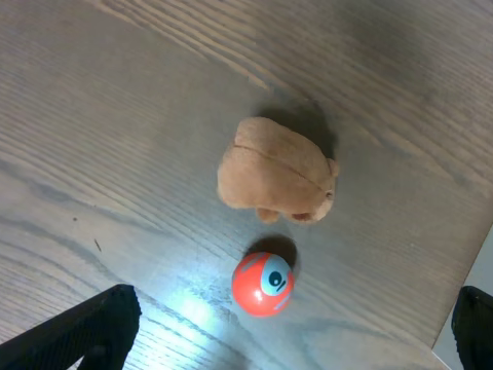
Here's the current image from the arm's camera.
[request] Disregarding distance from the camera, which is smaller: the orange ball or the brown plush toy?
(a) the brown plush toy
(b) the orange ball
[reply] (b)
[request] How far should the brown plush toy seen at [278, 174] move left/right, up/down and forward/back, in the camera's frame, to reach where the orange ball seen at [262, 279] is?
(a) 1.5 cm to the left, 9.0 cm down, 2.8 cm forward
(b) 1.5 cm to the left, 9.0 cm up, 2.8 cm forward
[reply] (a)
